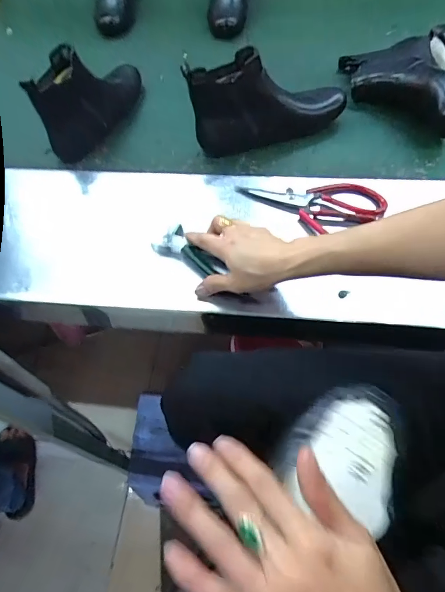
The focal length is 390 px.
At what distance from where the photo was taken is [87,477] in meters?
1.073

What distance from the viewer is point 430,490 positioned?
1.120 ft

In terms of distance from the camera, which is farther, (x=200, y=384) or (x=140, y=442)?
(x=140, y=442)

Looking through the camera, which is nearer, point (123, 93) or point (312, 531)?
point (312, 531)

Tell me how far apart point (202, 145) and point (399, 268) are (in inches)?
15.54

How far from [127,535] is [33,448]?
346 mm

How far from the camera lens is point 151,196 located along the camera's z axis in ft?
2.031

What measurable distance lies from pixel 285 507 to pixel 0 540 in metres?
1.107

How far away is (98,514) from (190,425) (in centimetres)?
86.2

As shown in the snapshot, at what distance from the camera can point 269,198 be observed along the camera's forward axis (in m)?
0.553

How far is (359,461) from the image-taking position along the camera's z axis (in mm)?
275

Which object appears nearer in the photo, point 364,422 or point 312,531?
point 312,531

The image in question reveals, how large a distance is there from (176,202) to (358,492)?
0.477 m

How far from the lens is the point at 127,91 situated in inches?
27.44

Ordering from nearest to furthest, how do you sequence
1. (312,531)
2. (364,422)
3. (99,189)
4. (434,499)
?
1. (312,531)
2. (364,422)
3. (434,499)
4. (99,189)

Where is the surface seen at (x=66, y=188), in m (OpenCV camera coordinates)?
(-0.246, -0.170, 0.616)

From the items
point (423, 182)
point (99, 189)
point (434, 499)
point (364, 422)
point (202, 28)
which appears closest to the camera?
point (364, 422)

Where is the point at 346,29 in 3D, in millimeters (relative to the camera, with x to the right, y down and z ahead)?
(308, -662, 971)

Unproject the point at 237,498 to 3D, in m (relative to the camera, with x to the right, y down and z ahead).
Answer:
(0.009, 0.124, 0.240)

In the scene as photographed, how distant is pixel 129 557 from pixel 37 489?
304 millimetres

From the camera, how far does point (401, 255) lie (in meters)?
0.356

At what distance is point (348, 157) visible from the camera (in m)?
0.648

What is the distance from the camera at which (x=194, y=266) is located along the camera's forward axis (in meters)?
0.501
